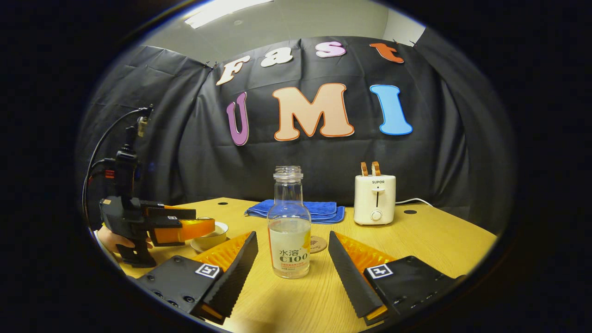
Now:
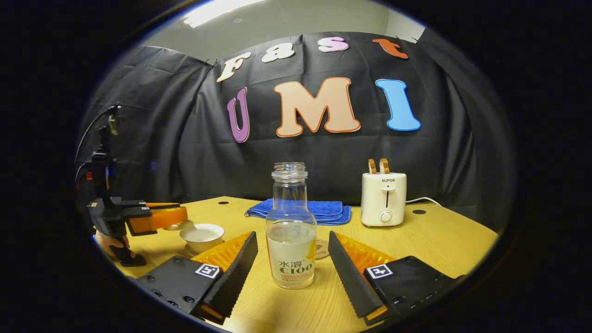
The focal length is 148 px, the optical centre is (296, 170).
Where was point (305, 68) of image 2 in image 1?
[303, 74]
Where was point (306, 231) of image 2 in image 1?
[302, 225]
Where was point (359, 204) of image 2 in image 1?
[352, 205]
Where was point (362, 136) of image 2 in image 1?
[355, 140]
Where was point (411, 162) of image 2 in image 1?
[403, 165]
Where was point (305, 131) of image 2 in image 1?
[301, 135]
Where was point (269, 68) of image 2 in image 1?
[268, 72]
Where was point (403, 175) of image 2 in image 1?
[392, 177]
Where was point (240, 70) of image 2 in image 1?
[240, 74]
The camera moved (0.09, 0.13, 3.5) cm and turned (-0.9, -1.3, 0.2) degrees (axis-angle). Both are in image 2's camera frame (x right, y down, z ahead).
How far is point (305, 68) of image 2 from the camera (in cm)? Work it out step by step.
Match in image 1: (303, 74)
Lens distortion: too large to triangulate
Estimated depth ≈ 60.8 cm
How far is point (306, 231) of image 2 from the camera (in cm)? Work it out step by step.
Match in image 1: (302, 225)
Lens distortion: too large to triangulate
Estimated depth ≈ 14.0 cm
